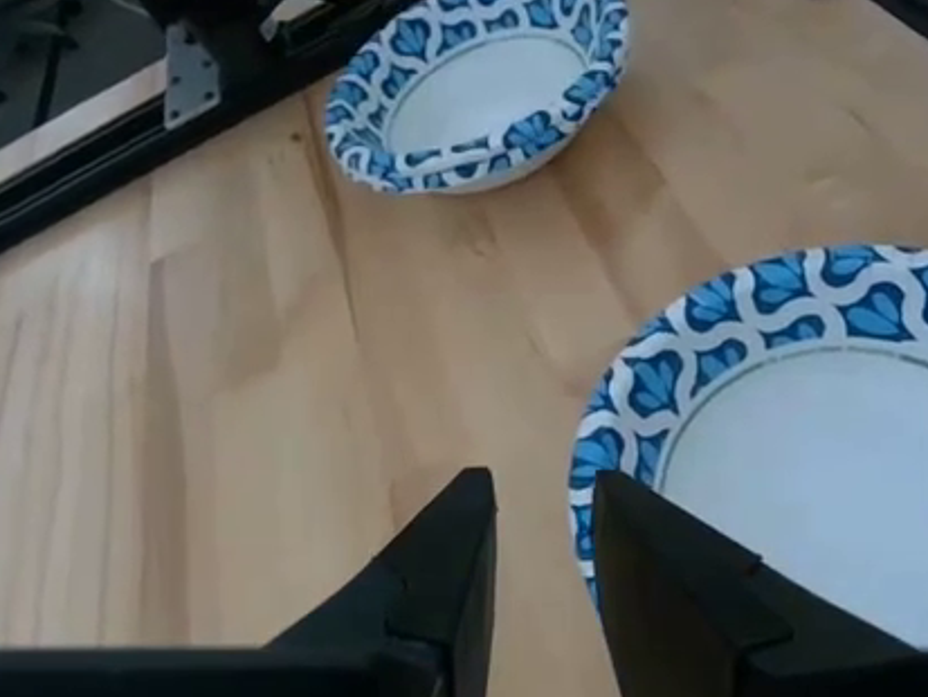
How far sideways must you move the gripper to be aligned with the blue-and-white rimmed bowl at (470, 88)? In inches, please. 1.0in to the left
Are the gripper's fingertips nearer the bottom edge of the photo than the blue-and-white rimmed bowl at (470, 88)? yes
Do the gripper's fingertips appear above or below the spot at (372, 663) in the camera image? above
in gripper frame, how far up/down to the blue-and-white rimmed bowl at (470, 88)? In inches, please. 2.8in up
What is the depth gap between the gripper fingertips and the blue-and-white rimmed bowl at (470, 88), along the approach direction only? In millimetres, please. 405mm
